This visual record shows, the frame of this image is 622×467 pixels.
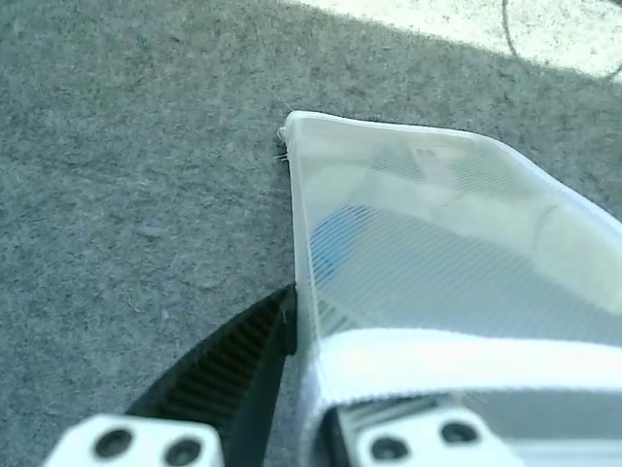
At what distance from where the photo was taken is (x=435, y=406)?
85mm

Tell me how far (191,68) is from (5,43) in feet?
0.385

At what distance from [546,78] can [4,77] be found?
0.344 metres

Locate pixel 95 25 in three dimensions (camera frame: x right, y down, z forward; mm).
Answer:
(-134, -130, 275)

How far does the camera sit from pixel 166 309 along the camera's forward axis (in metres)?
0.277

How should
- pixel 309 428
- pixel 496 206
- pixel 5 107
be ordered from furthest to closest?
pixel 5 107 → pixel 496 206 → pixel 309 428

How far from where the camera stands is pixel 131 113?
27.6cm

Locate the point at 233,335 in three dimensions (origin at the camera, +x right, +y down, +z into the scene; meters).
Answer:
(-0.020, 0.026, 0.113)

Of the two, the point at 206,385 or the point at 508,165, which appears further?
the point at 508,165

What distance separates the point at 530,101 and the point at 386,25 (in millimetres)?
105

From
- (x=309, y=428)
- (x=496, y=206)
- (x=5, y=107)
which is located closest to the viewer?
(x=309, y=428)

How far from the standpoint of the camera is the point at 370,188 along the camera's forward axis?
0.242 meters

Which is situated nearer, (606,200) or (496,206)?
(496,206)

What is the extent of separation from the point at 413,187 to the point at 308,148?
0.064m

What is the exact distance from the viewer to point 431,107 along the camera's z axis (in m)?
0.283

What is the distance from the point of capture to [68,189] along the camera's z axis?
0.901 feet

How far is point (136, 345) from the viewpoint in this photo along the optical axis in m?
0.276

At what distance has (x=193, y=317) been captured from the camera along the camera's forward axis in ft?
0.910

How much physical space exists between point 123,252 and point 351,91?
0.176 metres

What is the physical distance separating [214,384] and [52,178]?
237 mm

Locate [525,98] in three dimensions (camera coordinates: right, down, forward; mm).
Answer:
(139, -88, 285)

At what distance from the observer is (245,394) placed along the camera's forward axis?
3.69 inches

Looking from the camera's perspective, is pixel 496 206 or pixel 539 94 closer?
pixel 496 206
